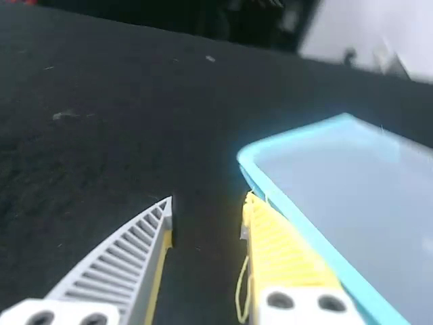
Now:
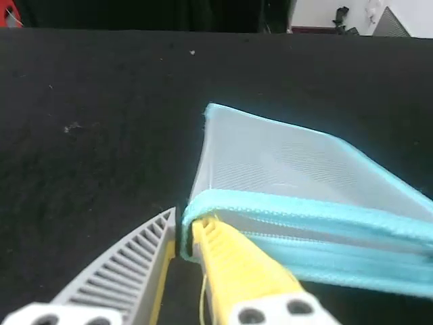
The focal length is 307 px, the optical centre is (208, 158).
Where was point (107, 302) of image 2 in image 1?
on the gripper
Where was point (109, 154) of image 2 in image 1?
[102, 150]
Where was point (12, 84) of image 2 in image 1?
[5, 60]
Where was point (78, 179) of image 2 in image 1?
[59, 172]
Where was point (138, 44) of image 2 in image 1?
[151, 41]
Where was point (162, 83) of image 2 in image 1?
[171, 83]
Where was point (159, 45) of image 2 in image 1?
[173, 45]
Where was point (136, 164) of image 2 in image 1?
[131, 164]
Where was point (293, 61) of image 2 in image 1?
[315, 82]
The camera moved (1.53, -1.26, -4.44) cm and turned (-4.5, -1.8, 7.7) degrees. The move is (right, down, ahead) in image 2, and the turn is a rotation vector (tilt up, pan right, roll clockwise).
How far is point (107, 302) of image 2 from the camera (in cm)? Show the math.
Match in image 1: it moves with the camera, so can't triangulate
Depth by eye ≈ 7.7 cm
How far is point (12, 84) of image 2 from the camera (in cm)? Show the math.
Match in image 1: (5, 60)
Lens distortion: small
With the camera's turn undone = (5, 60) rotated by (4.5, 1.8, -7.7) degrees = (1, 63)
Disparity in y = 63 − 84 = -21 px
Pixels from centre = 63 − 158 = -95 px
Depth = (focal length × move down − pixels from centre × move ahead) / disparity = (307 × (-1.26) − (-95) × (-4.44)) / (-21) = (-386.82 − 421.8) / (-21) = -808.62 / (-21) = 38.5 cm
